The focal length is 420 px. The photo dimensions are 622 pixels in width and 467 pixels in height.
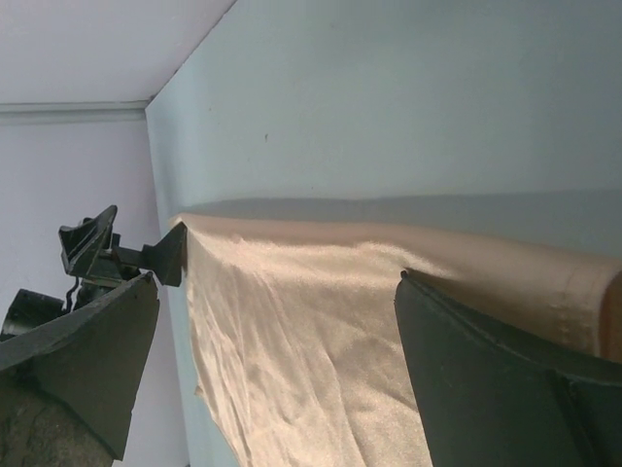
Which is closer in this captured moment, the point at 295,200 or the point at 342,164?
the point at 342,164

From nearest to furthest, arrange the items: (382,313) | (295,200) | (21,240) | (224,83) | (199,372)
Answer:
1. (382,313)
2. (295,200)
3. (224,83)
4. (199,372)
5. (21,240)

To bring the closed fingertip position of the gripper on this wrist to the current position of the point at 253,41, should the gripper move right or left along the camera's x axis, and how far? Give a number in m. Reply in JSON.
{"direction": "left", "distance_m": 0.022}

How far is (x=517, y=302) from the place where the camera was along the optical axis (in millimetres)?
109

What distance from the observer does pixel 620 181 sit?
0.090 m

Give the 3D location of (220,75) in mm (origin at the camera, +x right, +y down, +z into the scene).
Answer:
(-68, -117, 306)

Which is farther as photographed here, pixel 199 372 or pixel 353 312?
pixel 199 372

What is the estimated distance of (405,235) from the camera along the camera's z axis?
14.4 centimetres

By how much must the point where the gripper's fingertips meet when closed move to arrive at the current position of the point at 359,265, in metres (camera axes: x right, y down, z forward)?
(0.032, -0.004, 0.021)

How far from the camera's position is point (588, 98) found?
93 mm

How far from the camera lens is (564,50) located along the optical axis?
95 mm

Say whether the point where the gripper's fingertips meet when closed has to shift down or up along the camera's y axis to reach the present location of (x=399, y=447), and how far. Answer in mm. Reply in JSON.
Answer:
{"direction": "down", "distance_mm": 67}

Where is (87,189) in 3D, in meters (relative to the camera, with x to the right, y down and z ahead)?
(-0.394, -0.078, 0.711)

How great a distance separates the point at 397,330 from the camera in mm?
157

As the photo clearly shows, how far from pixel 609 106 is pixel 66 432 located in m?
0.130

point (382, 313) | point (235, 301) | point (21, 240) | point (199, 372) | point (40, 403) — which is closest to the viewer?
point (40, 403)

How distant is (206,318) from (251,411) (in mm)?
138

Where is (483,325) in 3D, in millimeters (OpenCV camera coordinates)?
(40, 21, 99)

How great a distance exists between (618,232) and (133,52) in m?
0.422

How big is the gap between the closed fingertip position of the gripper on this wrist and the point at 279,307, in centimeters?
11.5

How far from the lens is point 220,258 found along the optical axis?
0.367 m

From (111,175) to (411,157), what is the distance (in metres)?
0.709

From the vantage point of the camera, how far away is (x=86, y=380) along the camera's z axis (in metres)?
0.090

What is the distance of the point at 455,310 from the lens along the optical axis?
10.9 centimetres

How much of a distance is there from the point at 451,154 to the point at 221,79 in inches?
8.90

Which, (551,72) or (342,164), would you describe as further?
(342,164)

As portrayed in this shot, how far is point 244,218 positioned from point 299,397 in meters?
0.126
